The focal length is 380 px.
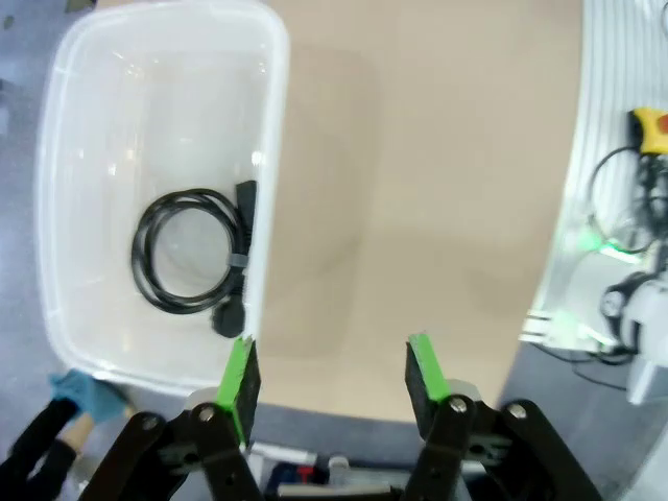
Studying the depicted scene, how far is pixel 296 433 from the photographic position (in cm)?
144.2

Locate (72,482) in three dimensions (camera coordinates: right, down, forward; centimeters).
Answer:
(-151.8, 131.1, 154.1)

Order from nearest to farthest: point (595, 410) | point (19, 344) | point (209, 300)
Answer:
point (209, 300) → point (19, 344) → point (595, 410)

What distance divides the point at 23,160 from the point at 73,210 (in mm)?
1434

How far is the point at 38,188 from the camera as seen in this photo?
10.35 inches

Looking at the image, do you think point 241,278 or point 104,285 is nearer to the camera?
point 241,278

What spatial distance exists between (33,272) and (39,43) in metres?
1.01

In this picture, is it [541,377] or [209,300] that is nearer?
[209,300]

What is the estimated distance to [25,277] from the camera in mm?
1310

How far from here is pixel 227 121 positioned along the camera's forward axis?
1.175 ft

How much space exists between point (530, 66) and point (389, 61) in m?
0.17

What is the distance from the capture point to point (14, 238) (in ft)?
4.16

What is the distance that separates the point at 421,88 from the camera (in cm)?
36.4

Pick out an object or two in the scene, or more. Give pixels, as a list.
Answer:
- clear plastic bin [267,156]

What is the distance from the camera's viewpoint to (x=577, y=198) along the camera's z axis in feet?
1.79

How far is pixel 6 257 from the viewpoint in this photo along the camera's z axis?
4.214ft

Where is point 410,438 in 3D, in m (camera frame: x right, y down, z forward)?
(0.332, 0.775, 1.474)

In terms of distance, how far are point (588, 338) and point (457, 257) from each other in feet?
1.30
